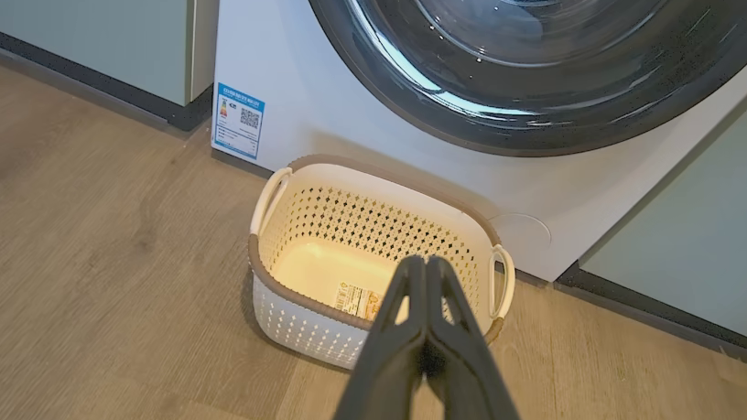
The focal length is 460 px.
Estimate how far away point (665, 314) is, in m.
0.812
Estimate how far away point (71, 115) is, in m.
0.682
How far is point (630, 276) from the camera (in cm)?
75.0
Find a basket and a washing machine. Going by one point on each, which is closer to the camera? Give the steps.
Basket: pixel (344, 221), depth ~ 66.4 cm
Washing machine: pixel (503, 38), depth ~ 51.2 cm
Comparison: 51.2 < 66.4
Answer: washing machine
